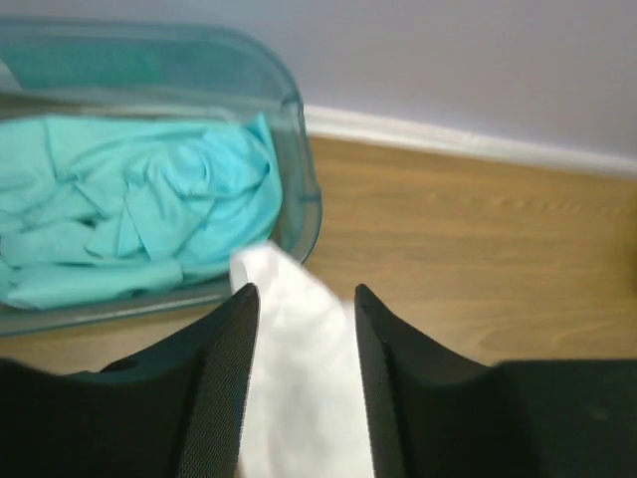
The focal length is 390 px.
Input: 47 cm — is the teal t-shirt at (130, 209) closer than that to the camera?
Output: yes
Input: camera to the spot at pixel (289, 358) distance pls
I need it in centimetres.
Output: about 35.2 cm
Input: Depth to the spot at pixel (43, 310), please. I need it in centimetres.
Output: about 26.4 cm
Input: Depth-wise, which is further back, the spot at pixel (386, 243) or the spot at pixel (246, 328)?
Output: the spot at pixel (386, 243)
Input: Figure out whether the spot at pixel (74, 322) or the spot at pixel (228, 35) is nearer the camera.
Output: the spot at pixel (74, 322)
